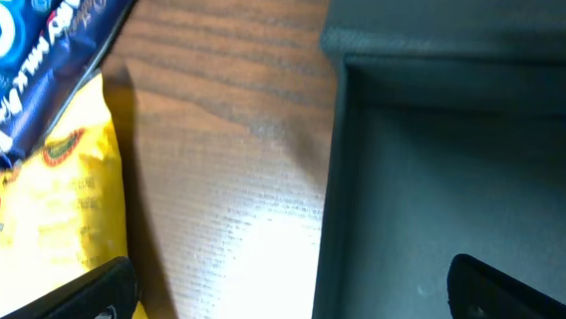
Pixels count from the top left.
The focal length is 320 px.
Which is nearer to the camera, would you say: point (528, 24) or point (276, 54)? Point (528, 24).
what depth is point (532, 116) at 13.2 centimetres.
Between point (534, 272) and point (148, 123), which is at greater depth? Point (148, 123).
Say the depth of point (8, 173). 19.0 centimetres.
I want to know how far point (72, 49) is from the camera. 17.5 centimetres.
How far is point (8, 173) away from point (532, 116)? 27.2 centimetres.
